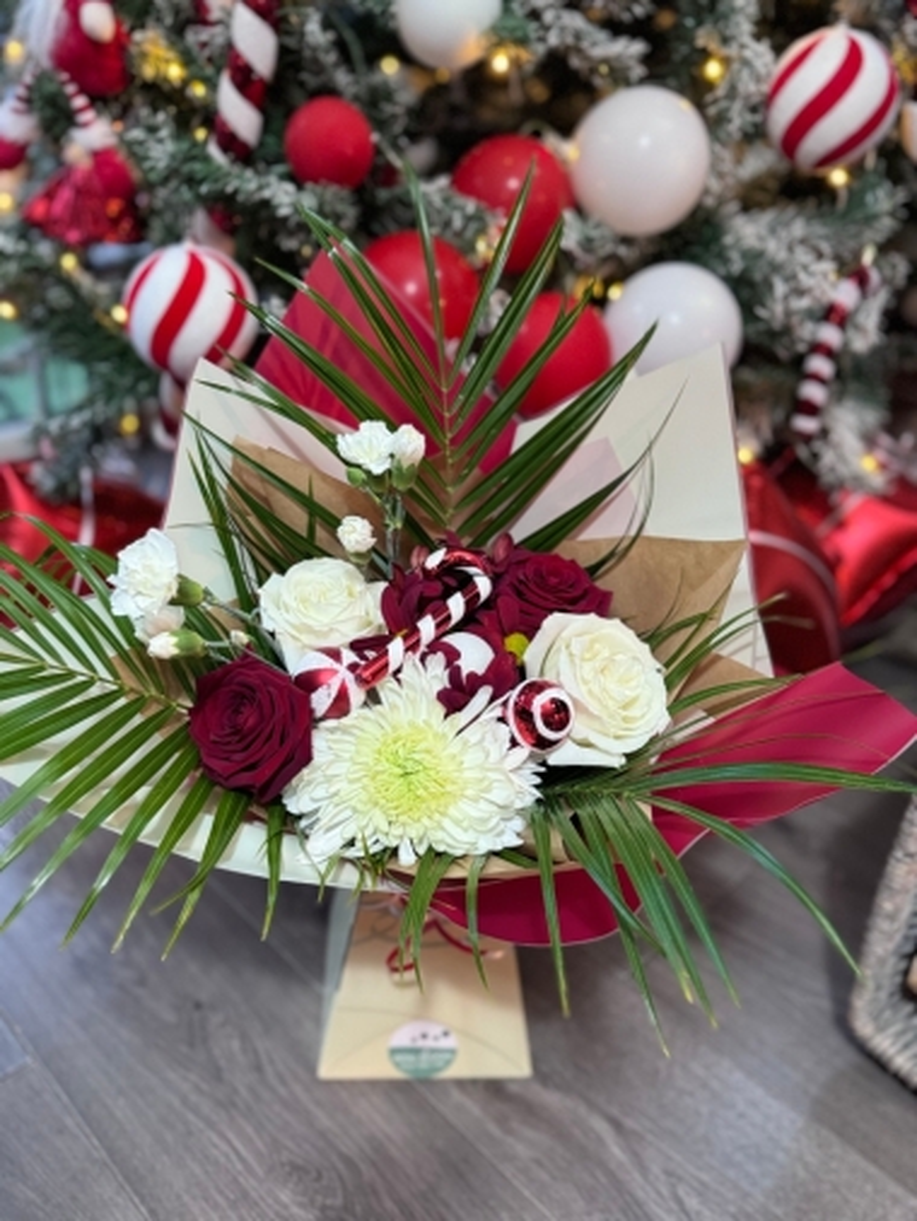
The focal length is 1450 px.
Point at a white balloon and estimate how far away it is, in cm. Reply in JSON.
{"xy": [640, 160], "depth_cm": 119.6}
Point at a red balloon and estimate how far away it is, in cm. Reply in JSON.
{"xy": [505, 184], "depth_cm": 119.6}
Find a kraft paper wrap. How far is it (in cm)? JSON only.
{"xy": [633, 582], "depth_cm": 90.4}
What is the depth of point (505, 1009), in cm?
100.3
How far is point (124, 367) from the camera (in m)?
1.33
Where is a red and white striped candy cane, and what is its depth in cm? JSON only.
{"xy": [828, 351], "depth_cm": 133.9}
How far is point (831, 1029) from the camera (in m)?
1.02
